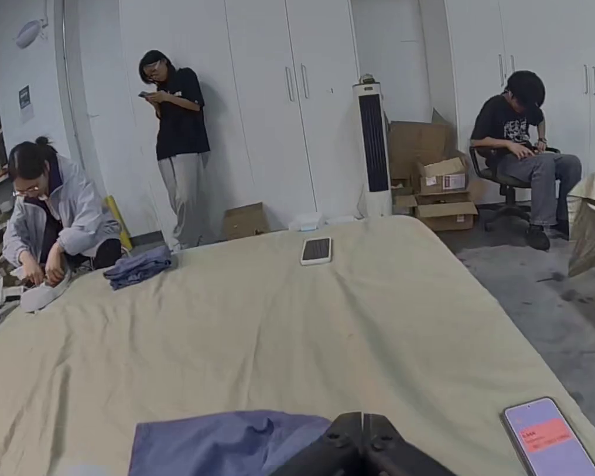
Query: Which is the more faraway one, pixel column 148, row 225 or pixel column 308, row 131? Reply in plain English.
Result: Pixel column 148, row 225 sits farther back.
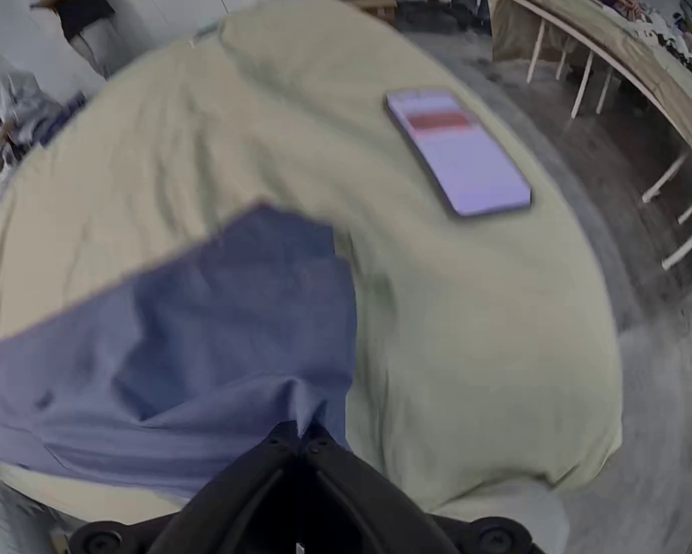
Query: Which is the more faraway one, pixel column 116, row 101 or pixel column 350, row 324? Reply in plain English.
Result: Pixel column 116, row 101 sits farther back.
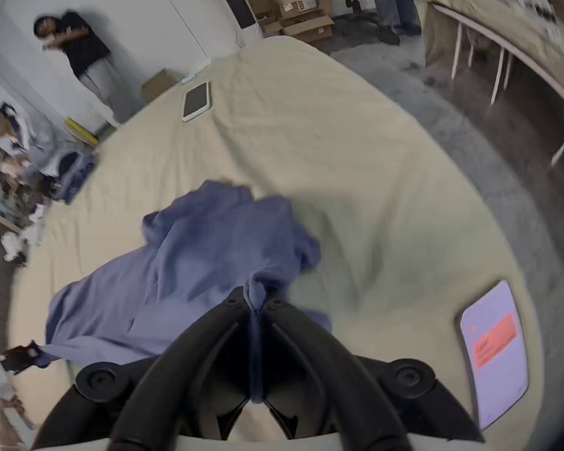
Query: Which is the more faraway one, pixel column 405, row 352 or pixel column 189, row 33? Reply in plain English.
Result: Pixel column 189, row 33 sits farther back.
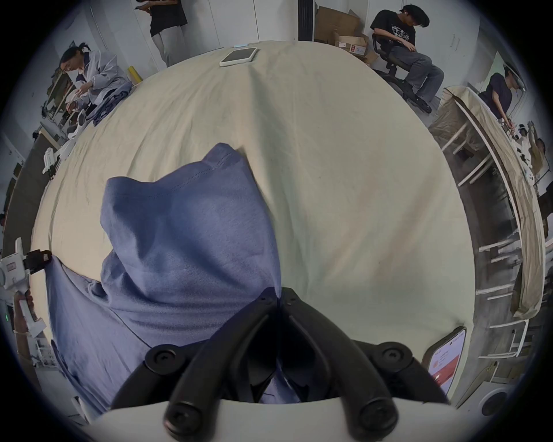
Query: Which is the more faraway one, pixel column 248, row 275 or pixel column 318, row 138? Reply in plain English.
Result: Pixel column 318, row 138 sits farther back.
